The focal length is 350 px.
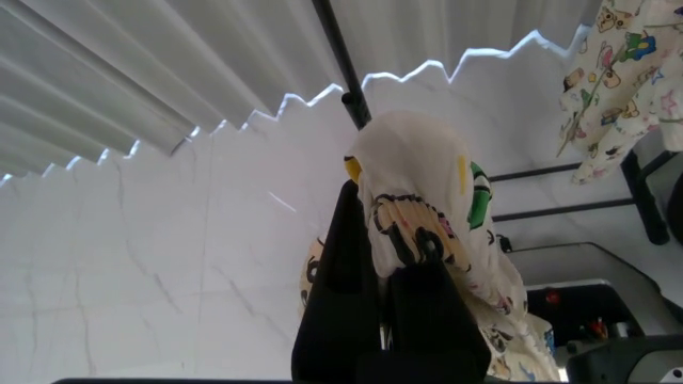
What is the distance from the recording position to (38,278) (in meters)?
1.555

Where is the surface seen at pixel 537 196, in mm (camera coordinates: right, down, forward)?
(636, 7, 1102)

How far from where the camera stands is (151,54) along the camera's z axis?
1.098m

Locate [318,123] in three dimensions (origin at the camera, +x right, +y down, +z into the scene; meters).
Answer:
(-0.086, -0.294, 1.420)

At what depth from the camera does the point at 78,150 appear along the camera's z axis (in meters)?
1.608

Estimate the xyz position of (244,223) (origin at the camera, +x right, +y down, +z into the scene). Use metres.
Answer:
(-0.371, 0.114, 1.358)

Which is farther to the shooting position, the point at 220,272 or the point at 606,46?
the point at 220,272

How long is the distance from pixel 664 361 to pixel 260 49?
4.057ft

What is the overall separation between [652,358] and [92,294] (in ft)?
5.802

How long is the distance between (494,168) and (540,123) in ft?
0.733

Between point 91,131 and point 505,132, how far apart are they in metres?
1.671

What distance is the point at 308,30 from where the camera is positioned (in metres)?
1.141

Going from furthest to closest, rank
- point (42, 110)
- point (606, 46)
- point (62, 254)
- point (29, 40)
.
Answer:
point (62, 254) > point (42, 110) > point (29, 40) > point (606, 46)

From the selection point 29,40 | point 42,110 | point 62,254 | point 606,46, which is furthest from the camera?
point 62,254

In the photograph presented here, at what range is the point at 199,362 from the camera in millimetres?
1222

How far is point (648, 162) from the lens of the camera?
1012 mm

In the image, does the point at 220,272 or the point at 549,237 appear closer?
the point at 549,237

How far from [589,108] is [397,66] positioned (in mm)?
836

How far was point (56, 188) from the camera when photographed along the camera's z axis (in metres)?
1.708

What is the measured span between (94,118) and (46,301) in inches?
33.06

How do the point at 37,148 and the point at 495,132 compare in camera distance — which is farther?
the point at 37,148

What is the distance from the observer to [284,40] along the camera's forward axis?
1.164 metres

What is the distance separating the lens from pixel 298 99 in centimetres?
147.6
